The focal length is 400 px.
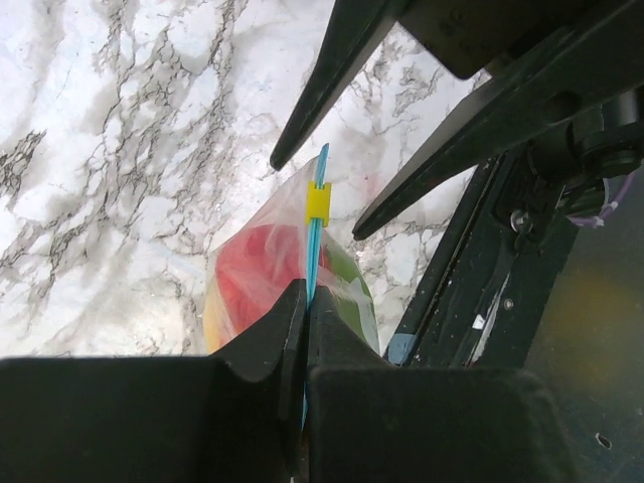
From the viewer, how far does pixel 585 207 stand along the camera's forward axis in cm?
48.6

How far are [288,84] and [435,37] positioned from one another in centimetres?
28.6

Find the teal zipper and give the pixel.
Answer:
[322,166]

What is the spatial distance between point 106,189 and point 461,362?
1.281 feet

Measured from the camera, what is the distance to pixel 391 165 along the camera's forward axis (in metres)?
0.43

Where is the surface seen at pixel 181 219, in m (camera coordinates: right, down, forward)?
(-0.133, -0.024, 0.364)

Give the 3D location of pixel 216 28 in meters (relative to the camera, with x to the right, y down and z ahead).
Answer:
(-0.110, -0.222, 0.399)

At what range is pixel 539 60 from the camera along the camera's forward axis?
0.10m

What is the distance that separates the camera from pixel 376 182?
42.2 cm

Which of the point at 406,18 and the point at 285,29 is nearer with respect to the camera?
the point at 406,18

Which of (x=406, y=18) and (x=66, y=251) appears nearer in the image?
(x=406, y=18)

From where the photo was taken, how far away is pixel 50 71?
1.156ft

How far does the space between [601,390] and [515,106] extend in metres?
0.49

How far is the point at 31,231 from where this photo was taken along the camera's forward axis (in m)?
0.33

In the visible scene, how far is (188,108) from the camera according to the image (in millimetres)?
380

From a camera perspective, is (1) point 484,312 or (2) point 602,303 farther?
(2) point 602,303

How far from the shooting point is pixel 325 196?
0.13 meters

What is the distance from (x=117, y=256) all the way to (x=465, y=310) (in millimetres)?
353
